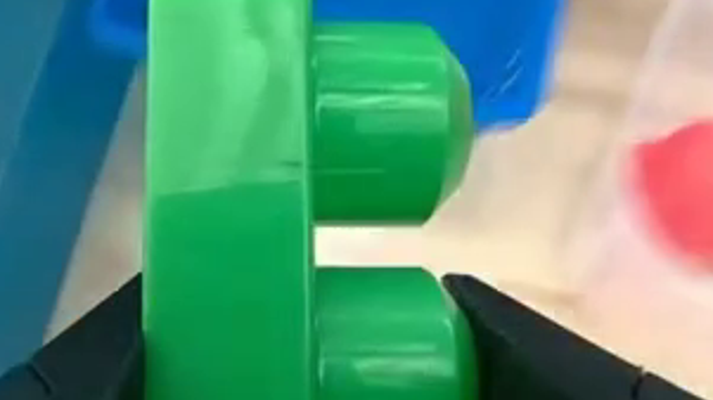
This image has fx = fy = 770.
> Given pixel (564, 188) and pixel (31, 294), return the one farther from the camera. Answer in a sentence.
That's pixel (564, 188).
> Let me know the depth of the green brick at pixel (268, 249). Tell me briefly.
Somewhere near 0.085 meters.
> How far apart, point to point, are pixel (297, 145) and the green brick at pixel (268, 249)? Answer in a sentence.
It's about 0.012 meters.
> I want to know how far pixel (564, 188) is from pixel (659, 147). Tell me briefly.
About 0.031 meters, straight-line.
> Q: distance between pixel (555, 256) and pixel (304, 67)? Tell me briefly.
Approximately 0.153 meters.
> Compute the norm of the vector from pixel (31, 294) to pixel (652, 67). Answer in a sentence.
My estimate is 0.191 meters.
> Where along the depth axis is pixel (659, 147), counting from the camera? Answer in a sentence.
Pixel (659, 147) sits about 0.208 meters away.
